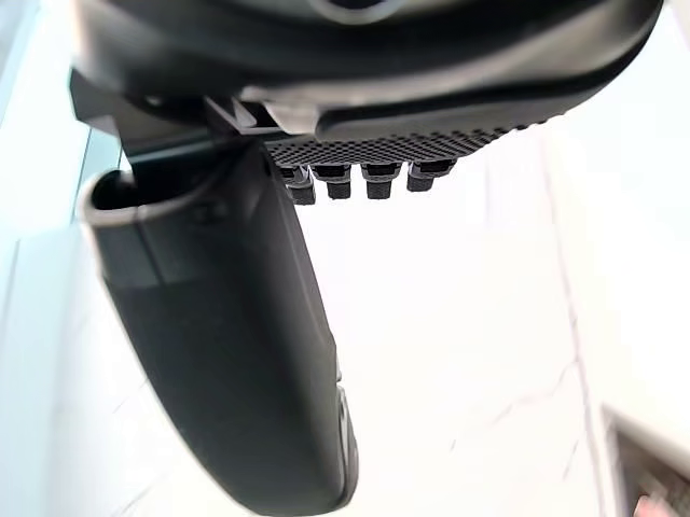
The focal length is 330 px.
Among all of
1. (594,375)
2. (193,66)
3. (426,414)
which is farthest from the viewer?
(426,414)

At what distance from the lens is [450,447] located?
739 mm

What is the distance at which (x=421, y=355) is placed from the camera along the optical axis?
81.3cm

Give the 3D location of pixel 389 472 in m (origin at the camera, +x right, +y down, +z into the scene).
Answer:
(0.090, 0.502, 0.778)

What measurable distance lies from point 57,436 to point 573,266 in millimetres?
1774

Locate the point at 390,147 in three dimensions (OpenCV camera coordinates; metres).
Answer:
(0.010, -0.030, 0.083)

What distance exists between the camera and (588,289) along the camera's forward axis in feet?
1.95

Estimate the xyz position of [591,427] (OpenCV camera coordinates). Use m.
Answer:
(0.475, 0.326, 0.640)

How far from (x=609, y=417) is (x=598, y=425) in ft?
0.26

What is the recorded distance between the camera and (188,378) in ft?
0.18

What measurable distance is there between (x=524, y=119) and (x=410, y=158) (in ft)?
0.13

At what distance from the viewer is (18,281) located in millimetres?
1591

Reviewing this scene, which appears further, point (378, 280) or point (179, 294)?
point (378, 280)

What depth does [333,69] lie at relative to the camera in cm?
4.6

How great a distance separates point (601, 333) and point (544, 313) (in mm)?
171

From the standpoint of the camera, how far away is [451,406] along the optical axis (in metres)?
0.76

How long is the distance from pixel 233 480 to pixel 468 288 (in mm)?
801

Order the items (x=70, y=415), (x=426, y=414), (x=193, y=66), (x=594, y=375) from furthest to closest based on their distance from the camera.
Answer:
(x=70, y=415)
(x=426, y=414)
(x=594, y=375)
(x=193, y=66)

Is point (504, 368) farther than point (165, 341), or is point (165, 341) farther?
point (504, 368)

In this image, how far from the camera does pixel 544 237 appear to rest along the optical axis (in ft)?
2.50

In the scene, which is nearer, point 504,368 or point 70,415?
point 504,368

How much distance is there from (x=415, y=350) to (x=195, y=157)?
82.8 cm

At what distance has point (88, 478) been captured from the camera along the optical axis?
1.08 meters
